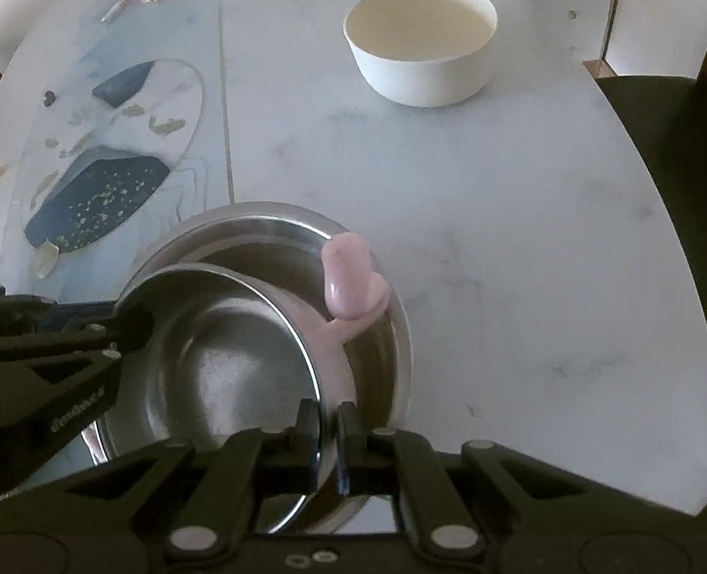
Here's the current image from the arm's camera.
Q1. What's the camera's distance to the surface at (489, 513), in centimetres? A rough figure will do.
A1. 7 cm

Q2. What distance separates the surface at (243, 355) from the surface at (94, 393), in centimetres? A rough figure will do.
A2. 7 cm

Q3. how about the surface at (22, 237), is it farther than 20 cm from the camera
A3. yes

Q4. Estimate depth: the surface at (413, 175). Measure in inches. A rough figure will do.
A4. 12 in

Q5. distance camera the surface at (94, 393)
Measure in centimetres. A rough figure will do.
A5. 12 cm

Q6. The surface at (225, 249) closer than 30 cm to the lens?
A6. yes

